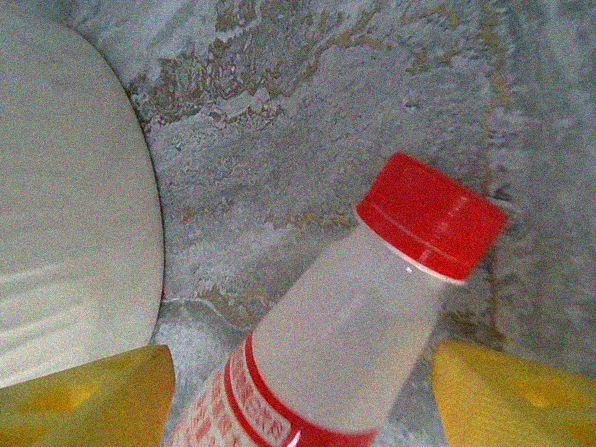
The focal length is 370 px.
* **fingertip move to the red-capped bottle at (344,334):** right: 9 mm; up: 15 mm; back: 7 mm
